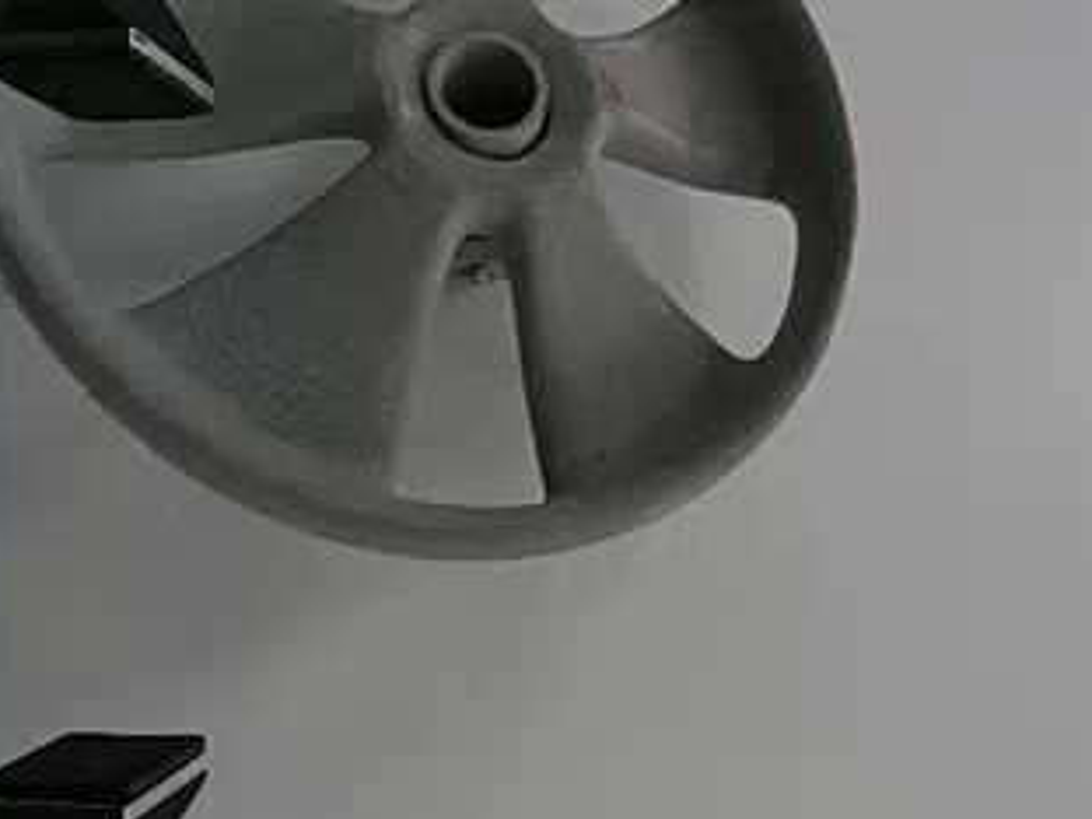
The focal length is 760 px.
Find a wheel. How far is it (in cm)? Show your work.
Pixel: (250, 365)
Edge pixels: (12, 280), (845, 280)
Size in the image = 845 - 12 = 833 px
True size ≈ 25.4 cm
Depth = focal length * true size / size in the image = 760 * 25.4 / 833 = 23.2 cm
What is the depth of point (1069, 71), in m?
0.44
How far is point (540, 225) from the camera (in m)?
0.24
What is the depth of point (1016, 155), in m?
0.42
